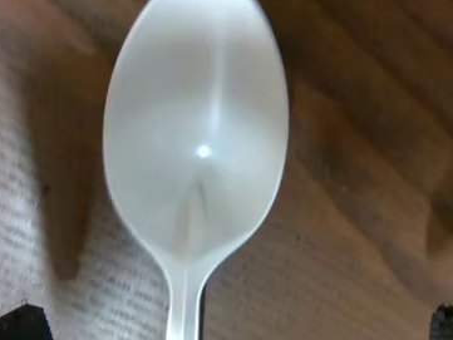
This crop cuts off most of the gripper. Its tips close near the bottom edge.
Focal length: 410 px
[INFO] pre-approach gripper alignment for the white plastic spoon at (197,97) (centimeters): 0.7 to the left; 5.2 up
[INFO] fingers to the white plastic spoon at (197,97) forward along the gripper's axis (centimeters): 1.2
